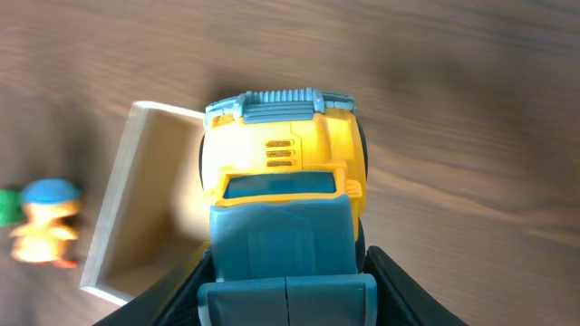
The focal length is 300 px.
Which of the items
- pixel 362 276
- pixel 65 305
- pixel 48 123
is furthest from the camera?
pixel 48 123

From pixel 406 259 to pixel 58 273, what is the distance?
17.84 inches

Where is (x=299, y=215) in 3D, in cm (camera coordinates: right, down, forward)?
(0.3, 1.4, 7.5)

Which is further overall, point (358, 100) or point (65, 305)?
point (65, 305)

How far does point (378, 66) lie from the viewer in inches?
13.38

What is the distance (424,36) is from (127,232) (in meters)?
0.383

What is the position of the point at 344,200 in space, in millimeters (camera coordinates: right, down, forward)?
(15, 10, 77)

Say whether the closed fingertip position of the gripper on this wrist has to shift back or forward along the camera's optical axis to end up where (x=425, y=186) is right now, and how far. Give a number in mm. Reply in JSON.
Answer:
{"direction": "forward", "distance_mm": 224}

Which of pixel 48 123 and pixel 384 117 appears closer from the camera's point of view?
pixel 384 117

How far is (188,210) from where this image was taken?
367 mm

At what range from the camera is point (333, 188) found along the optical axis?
8.1 cm

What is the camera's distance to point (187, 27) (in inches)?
15.58

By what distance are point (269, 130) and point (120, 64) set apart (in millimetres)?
417

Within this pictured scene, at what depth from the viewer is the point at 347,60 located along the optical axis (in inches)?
13.69

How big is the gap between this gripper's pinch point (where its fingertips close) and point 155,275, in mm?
269

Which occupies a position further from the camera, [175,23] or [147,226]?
[175,23]

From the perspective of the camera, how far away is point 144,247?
0.327m

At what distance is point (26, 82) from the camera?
443 mm

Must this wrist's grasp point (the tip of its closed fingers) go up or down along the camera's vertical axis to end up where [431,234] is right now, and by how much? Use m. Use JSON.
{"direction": "down", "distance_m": 0.044}

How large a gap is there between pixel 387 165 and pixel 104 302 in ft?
1.309

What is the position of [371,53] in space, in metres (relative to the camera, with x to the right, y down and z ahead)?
(0.098, -0.126, 0.343)

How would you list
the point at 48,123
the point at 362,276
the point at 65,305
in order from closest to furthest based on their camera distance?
the point at 362,276, the point at 65,305, the point at 48,123

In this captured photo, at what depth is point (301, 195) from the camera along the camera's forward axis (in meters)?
0.078

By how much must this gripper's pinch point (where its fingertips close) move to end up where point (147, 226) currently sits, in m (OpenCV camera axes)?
(-0.153, 0.037, 0.226)

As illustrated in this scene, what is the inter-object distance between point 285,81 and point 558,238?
0.330 meters

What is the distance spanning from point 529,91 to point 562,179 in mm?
96

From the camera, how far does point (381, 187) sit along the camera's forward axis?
12.88 inches
